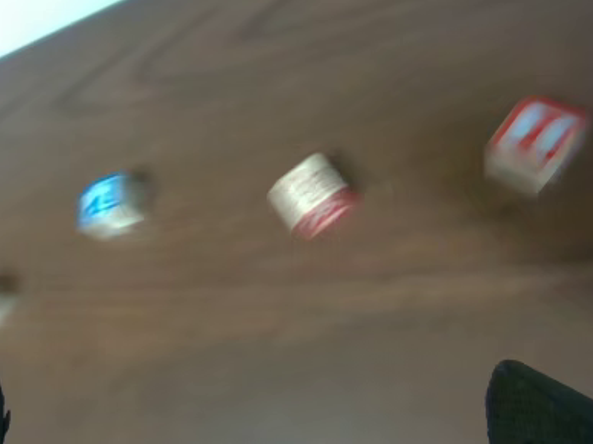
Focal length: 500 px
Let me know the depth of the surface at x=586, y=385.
About 9.7 inches.

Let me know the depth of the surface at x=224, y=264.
About 13.0 inches.

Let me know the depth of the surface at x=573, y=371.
About 9.8 inches.

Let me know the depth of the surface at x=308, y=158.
About 13.3 inches.

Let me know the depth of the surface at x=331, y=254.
About 12.2 inches.

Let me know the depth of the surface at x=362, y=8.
About 14.4 inches.

